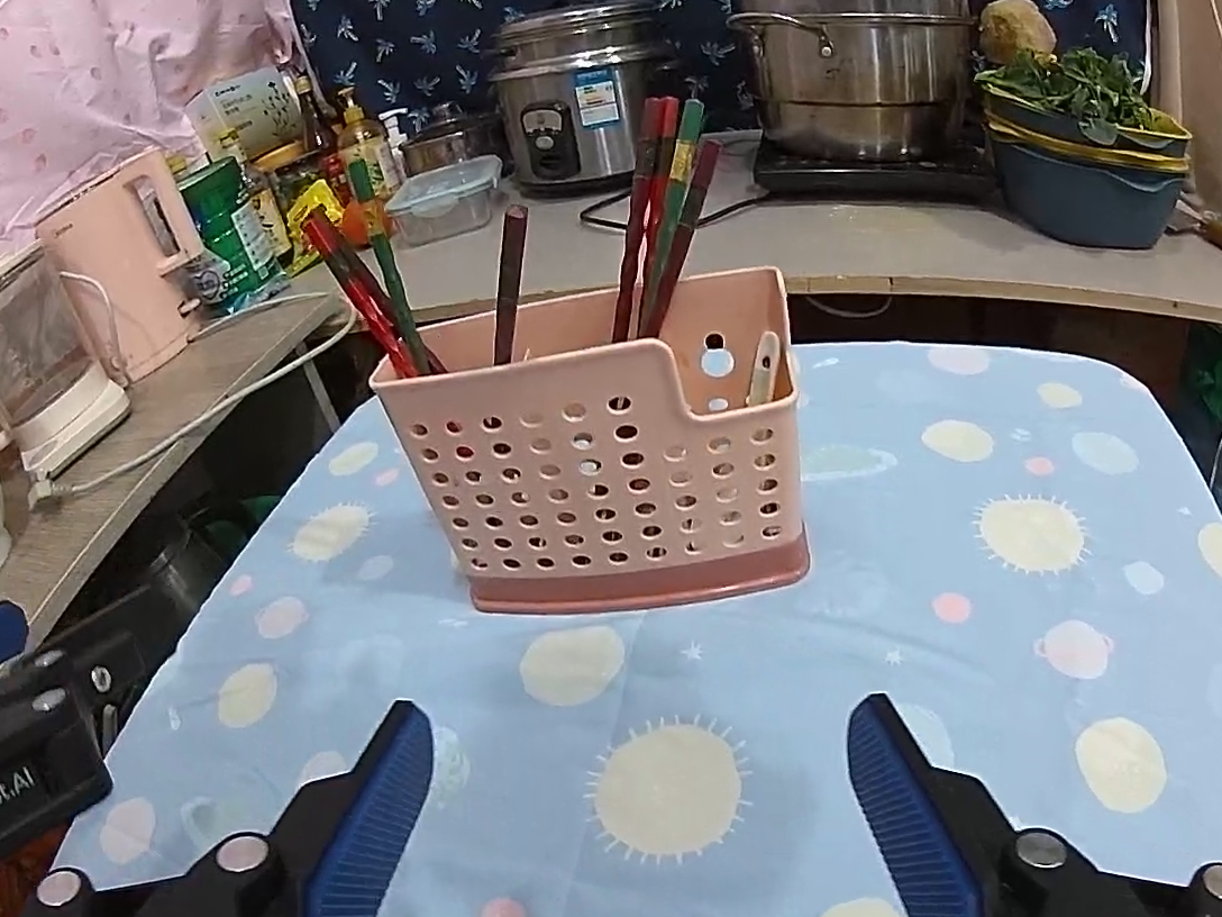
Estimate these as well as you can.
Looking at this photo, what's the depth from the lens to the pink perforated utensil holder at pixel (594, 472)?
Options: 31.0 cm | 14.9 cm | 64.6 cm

31.0 cm

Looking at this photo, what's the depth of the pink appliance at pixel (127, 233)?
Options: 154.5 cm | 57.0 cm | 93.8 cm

57.0 cm

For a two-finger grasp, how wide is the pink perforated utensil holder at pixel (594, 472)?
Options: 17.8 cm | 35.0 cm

17.8 cm

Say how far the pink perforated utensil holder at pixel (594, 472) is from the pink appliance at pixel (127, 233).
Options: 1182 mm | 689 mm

689 mm

